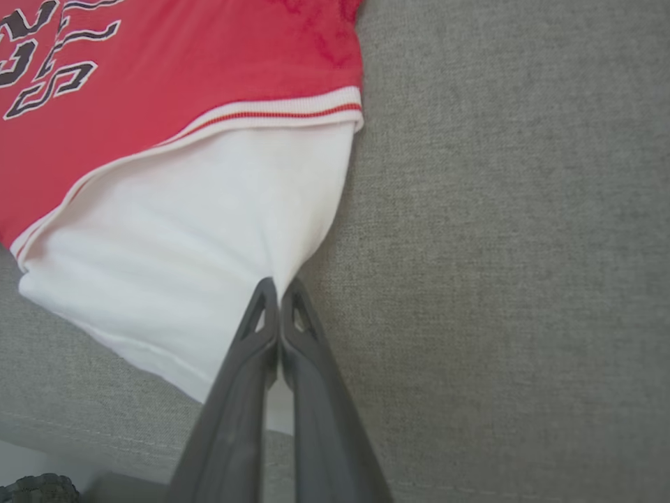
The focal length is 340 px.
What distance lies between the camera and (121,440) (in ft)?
0.421

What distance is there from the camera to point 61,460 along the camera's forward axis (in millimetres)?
139

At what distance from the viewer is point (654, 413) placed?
9.7 centimetres

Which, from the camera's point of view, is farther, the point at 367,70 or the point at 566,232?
the point at 367,70

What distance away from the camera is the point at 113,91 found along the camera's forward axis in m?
0.154

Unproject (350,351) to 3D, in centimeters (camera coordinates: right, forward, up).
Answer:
(0.5, 11.3, -3.3)

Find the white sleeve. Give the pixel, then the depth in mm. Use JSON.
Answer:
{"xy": [180, 237], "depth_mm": 123}

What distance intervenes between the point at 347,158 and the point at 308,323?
6.4 cm

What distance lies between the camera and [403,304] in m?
0.112

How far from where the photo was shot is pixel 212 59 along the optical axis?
141 millimetres

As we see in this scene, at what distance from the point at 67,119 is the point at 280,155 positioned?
12.7 cm

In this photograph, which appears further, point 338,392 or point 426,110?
point 426,110

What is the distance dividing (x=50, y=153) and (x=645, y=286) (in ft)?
0.778

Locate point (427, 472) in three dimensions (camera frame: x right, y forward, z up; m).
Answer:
(0.028, 0.107, -0.067)

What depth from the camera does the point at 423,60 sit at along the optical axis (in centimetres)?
12.9

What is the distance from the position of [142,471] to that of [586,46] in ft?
0.733

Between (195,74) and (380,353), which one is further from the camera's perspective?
(195,74)

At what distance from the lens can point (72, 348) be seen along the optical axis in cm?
13.7
